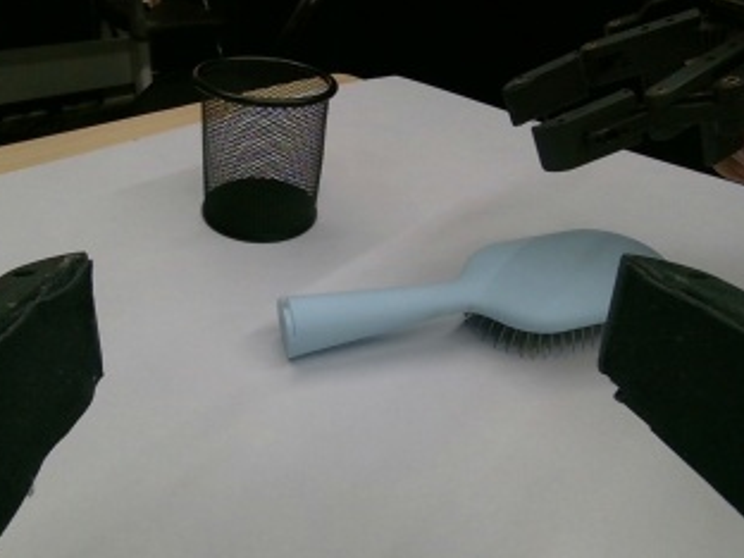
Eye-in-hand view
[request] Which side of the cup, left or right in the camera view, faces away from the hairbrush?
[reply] left
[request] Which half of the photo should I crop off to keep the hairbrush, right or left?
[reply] left
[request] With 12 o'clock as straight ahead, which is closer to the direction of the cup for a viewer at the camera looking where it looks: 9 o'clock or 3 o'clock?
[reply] 9 o'clock
